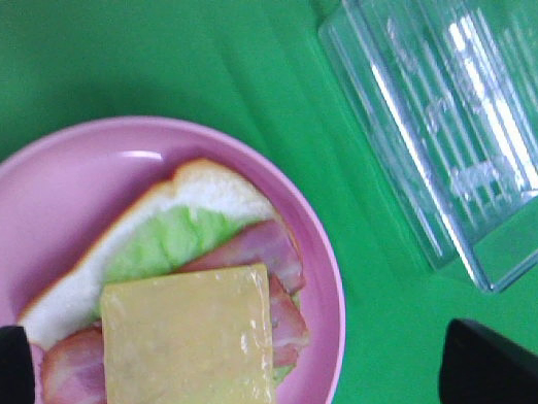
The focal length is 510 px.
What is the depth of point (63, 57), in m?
0.26
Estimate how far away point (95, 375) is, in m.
0.24
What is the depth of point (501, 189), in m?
0.36
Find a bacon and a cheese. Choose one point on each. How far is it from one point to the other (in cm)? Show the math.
Bacon: at (72, 365), depth ≈ 23.8 cm
Cheese: at (190, 350), depth ≈ 25.2 cm
Gap in the image plane ≈ 5.3 cm
Depth gap = 25.2 − 23.8 = 1.4 cm
Total distance = √(gap in the image plane² + depth gap²) = √(5.3² + 1.4²) = 5.5 cm
